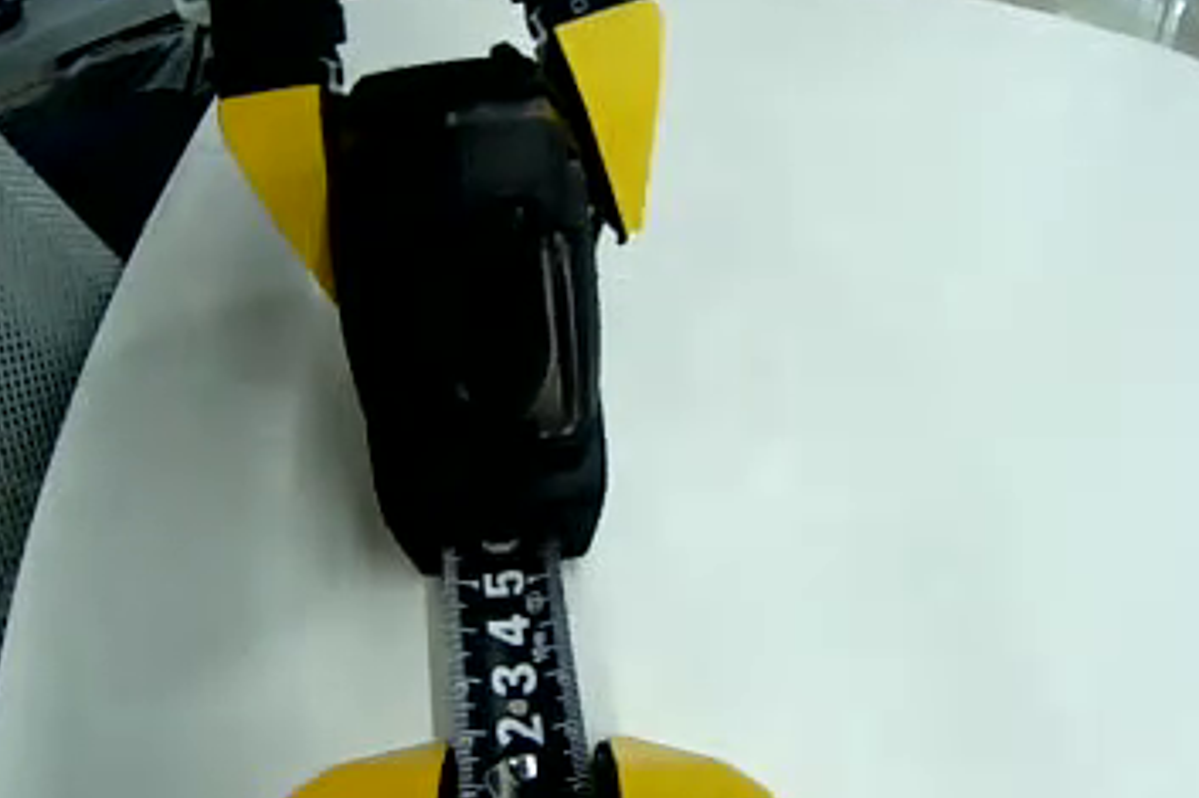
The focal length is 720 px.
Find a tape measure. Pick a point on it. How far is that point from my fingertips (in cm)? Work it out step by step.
Where the fingertips would meet: at (557, 738), depth ≈ 12.5 cm
Tape measure: at (517, 738), depth ≈ 11.5 cm
Ahead = object depth - fingertip depth = 11.5 - 12.5 = -1.0 cm
Right of the fingertips ≈ -0.7 cm
Down from the fingertips ≈ -0.5 cm
Straight-line distance = sqrt(ahead^2 + right^2 + down^2) = sqrt((-1.0)^2 + (-0.7)^2 + (-0.5)^2) = 1.3 cm
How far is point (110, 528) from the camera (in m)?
0.16
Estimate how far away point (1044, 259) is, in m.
0.22
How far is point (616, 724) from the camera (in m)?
0.13
